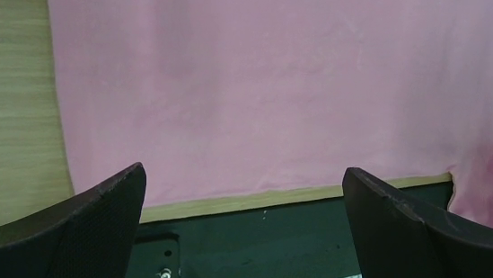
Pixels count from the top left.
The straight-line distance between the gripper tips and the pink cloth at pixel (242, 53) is 16.0cm.
